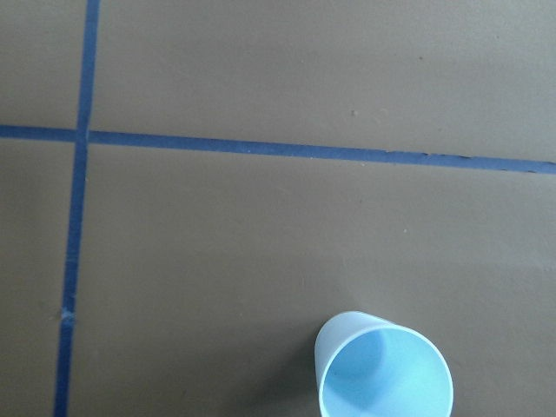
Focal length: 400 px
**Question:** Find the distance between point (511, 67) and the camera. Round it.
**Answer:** 33 centimeters

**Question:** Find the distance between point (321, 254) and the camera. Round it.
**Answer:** 32 centimeters

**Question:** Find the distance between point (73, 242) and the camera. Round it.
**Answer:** 30 centimeters

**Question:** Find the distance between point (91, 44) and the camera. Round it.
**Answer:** 31 centimeters

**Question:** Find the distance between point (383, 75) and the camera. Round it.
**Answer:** 33 centimeters

